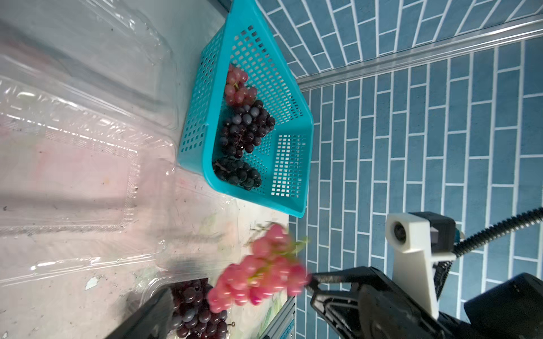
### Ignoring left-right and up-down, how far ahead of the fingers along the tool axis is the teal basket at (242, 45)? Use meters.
That'd be 0.321 meters.

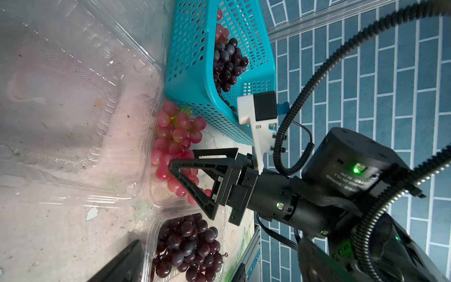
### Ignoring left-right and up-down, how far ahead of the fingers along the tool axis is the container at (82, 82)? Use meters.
That'd be 0.103 meters.

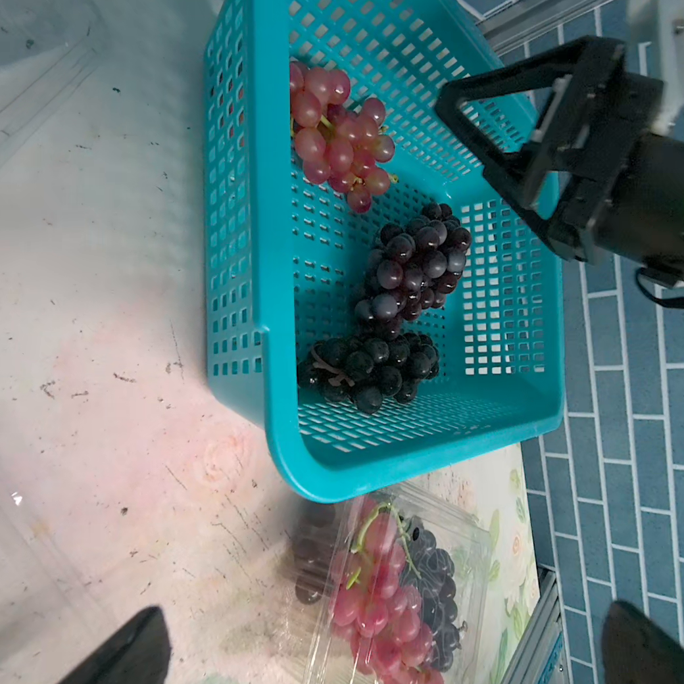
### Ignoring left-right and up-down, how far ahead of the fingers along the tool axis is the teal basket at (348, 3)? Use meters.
That'd be 0.245 meters.

